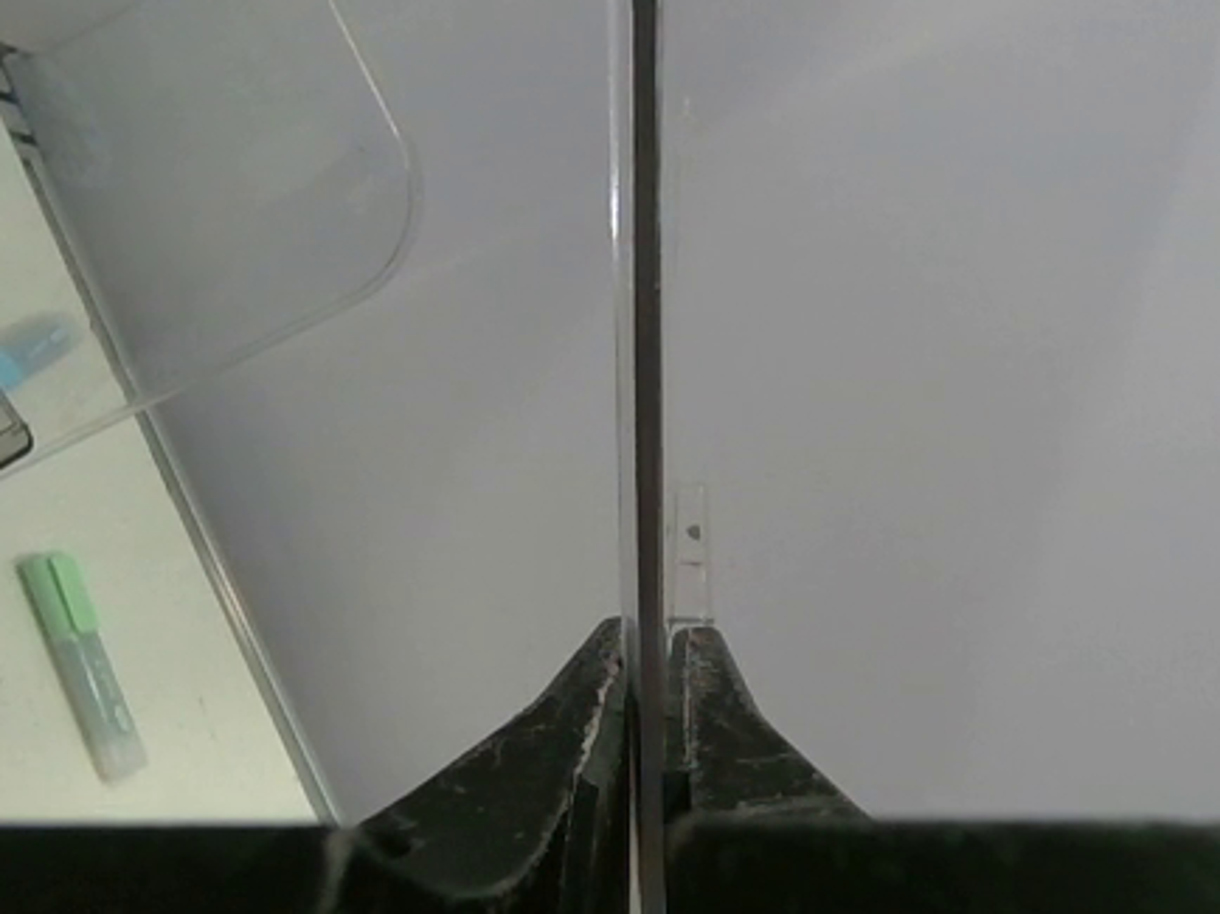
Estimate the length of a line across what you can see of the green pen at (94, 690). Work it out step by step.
Actual size ≈ 11.8 cm
Endpoints: (42, 554), (127, 774)
Size in pixels = √((127 - 42)² + (774 - 554)²) = 236 px
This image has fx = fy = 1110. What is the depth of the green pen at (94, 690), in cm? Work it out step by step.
Depth = focal length × actual size / size in pixels = 1110 × 11.8 / 236 = 55.5 cm
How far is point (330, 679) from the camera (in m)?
0.750
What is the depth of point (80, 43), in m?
0.719
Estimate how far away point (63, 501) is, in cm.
58.8
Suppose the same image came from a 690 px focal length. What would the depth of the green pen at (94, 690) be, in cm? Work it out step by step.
Depth = focal length × actual size / size in pixels = 690 × 11.8 / 236 = 34.5 cm
